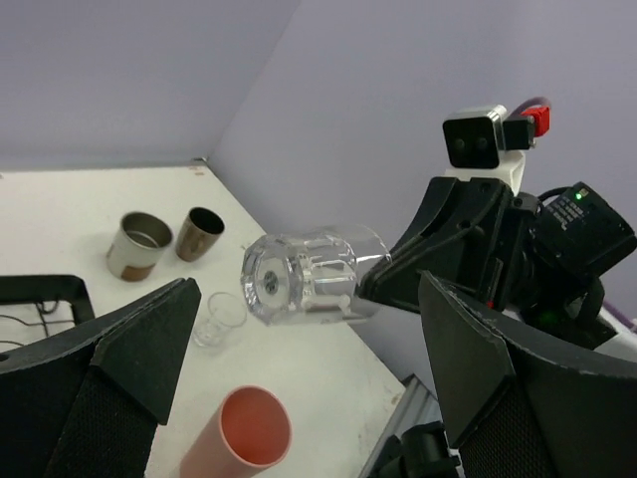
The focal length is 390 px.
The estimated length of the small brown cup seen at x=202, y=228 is 10 cm.
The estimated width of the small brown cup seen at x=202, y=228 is 6 cm.
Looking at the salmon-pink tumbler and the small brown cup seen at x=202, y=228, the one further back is the small brown cup.
